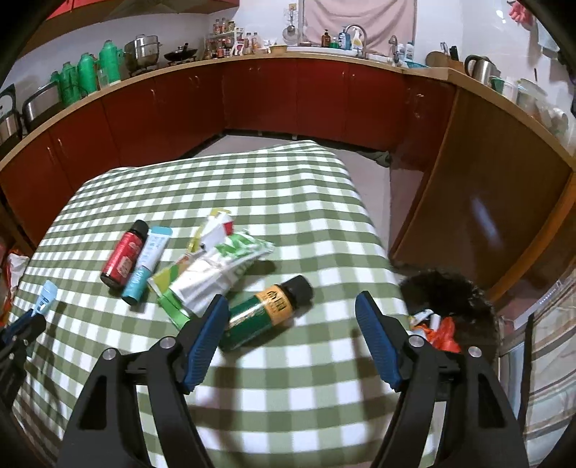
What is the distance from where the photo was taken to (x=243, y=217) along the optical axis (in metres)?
0.212

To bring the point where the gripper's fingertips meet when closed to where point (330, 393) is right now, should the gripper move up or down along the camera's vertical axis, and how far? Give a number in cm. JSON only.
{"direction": "down", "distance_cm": 5.3}

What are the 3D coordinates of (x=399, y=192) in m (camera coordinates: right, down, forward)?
(0.503, -0.236, 0.931)

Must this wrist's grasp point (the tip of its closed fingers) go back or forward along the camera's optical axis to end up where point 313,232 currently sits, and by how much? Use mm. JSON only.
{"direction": "forward", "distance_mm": 66}

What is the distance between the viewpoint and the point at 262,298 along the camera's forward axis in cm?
12.8

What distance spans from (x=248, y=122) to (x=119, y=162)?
1164 mm

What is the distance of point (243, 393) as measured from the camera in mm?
107

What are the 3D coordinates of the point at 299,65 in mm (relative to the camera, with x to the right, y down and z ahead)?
(53, -1282, 1220)

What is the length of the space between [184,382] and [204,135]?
188.4cm

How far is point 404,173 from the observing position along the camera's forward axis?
2.864ft

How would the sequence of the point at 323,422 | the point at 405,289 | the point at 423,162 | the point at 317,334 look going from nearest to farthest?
the point at 323,422, the point at 317,334, the point at 405,289, the point at 423,162

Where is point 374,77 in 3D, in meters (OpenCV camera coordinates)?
(0.571, -1.134, 1.130)

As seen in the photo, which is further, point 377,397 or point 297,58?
point 297,58

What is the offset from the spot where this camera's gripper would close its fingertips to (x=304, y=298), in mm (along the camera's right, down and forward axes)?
(7, 0, 11)

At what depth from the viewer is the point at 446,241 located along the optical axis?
0.657 metres

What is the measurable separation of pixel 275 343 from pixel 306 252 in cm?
7.9

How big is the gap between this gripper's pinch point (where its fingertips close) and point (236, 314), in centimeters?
3.5

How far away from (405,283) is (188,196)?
33.1 cm

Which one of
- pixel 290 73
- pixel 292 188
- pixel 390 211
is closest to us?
pixel 292 188

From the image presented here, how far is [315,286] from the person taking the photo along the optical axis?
0.159 m

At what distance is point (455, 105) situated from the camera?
360 millimetres

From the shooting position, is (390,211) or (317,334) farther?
(390,211)

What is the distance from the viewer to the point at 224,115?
66.54 inches

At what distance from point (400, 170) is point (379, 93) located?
72.3cm

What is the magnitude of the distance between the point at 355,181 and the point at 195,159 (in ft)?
3.878

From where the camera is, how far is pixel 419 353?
64 millimetres

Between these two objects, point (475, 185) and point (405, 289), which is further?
point (475, 185)
